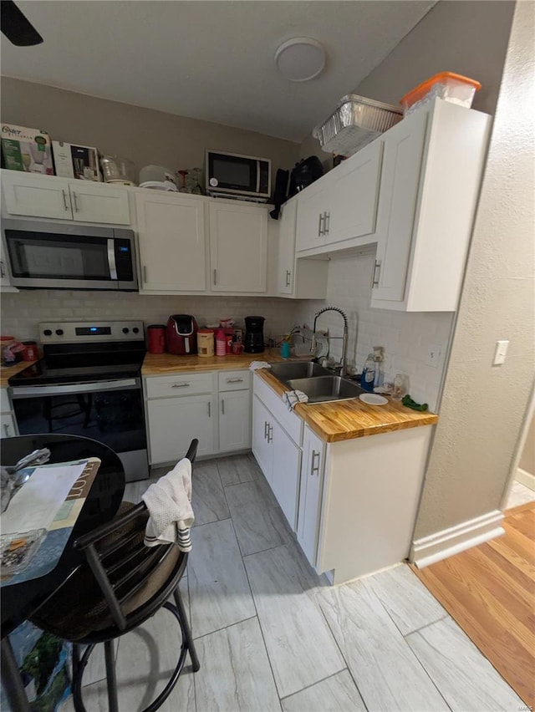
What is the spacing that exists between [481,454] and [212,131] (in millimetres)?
3055

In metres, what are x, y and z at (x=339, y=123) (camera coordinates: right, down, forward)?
(0.35, -1.12, 1.33)

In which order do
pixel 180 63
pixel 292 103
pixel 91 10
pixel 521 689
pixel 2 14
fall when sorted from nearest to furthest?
1. pixel 2 14
2. pixel 521 689
3. pixel 91 10
4. pixel 180 63
5. pixel 292 103

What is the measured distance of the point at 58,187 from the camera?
6.02 ft

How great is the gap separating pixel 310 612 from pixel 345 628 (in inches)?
6.5

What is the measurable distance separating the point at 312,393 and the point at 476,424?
3.13ft

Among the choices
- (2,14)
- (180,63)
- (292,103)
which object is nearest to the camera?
(2,14)

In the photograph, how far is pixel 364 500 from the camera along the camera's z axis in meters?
1.36

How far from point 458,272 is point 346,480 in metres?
1.07

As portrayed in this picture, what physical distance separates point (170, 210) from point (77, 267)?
782 millimetres

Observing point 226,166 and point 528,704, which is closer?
point 528,704

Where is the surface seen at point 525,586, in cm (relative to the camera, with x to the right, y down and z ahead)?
(139, 124, 148)

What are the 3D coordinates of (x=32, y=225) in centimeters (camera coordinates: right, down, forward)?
(-151, -84, 177)

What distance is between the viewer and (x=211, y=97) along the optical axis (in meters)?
1.98

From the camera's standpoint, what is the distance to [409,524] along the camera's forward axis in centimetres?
152

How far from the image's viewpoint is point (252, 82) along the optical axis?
180cm

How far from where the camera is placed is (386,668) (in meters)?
1.13

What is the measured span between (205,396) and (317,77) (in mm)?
2280

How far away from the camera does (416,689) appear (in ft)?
3.52

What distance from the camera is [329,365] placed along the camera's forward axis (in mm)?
2182

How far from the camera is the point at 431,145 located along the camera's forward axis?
1.05 metres

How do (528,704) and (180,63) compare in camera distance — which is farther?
(180,63)

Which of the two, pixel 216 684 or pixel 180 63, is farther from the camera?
pixel 180 63
